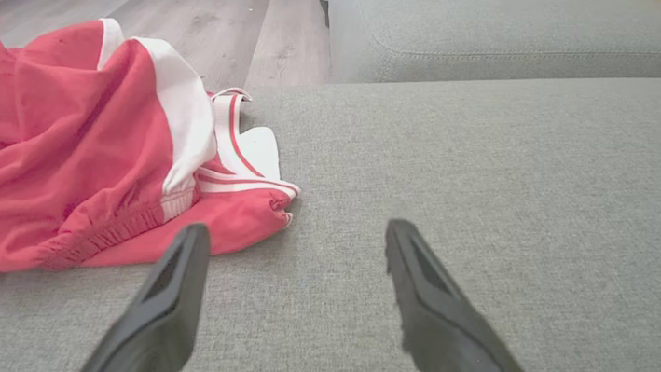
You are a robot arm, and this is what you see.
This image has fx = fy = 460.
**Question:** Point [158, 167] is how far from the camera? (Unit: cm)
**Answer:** Close to 24.1 centimetres.

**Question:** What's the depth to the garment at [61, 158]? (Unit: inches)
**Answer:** Approximately 9.0 inches.

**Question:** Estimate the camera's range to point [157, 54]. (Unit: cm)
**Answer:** The camera is 25.5 centimetres from point [157, 54].

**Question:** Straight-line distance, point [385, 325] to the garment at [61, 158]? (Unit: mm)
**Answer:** Roughly 184 millimetres.

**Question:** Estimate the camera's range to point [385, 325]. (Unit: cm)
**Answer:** About 20.8 centimetres.

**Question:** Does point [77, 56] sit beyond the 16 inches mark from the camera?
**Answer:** No

